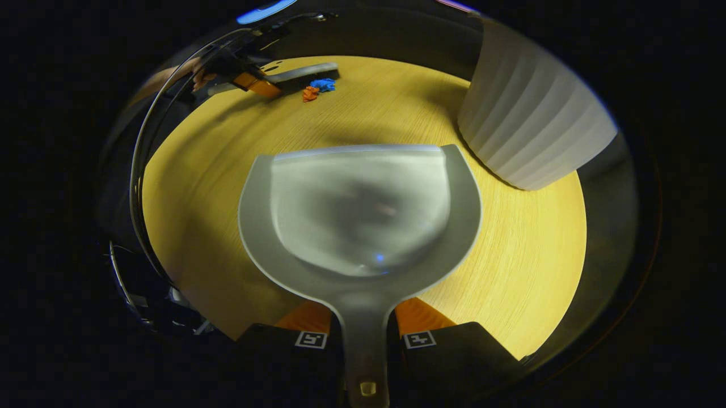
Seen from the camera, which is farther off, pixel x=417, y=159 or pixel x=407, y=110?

Pixel x=407, y=110.

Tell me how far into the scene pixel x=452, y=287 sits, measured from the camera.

137 millimetres.

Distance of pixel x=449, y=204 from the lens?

152 millimetres.

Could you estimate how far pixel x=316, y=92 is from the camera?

227 millimetres.

